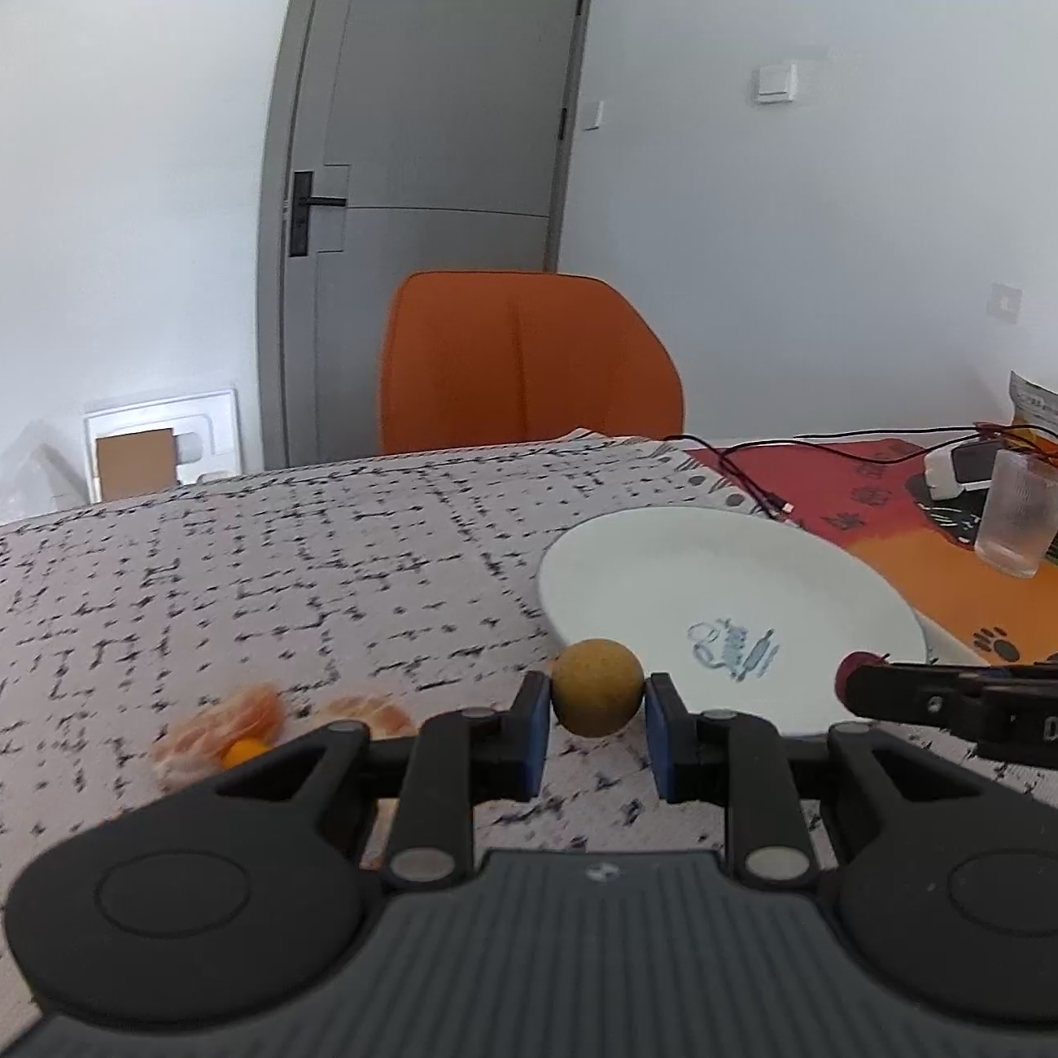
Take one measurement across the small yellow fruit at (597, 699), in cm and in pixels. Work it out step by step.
Physical size ~ 2.4 cm
Endpoints: (597, 639), (597, 736)
Size in the image = 736 - 639 = 97 px
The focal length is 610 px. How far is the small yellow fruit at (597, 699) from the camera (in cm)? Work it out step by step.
Distance from the camera = focal length * physical size / size in the image = 610 * 2.4 / 97 = 15.1 cm
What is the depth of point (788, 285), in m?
1.021
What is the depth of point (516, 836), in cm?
20.4
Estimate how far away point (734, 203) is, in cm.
108.2
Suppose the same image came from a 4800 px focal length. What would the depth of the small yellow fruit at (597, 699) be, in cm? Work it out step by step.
Distance from the camera = focal length * physical size / size in the image = 4800 * 2.4 / 97 = 118.8 cm
